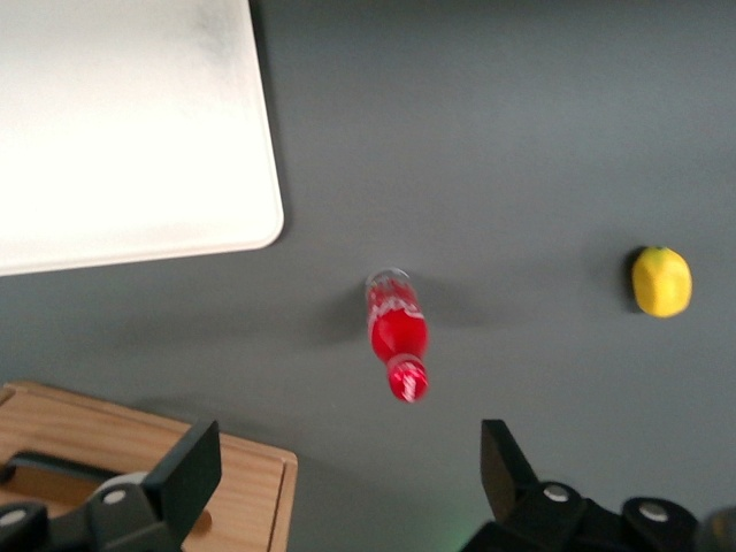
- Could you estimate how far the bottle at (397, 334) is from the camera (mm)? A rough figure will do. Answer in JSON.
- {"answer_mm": 360}
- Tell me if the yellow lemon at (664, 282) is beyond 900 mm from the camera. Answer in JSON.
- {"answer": false}
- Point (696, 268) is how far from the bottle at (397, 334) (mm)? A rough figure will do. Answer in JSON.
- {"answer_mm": 385}
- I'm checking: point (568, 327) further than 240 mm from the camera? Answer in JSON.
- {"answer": true}
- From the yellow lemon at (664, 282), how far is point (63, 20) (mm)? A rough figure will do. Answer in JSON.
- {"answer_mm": 616}
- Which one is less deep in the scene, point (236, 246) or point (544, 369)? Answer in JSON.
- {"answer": "point (236, 246)"}
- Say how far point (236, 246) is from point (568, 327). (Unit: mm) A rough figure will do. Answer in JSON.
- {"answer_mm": 386}
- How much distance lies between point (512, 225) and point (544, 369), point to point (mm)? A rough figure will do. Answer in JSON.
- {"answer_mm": 190}
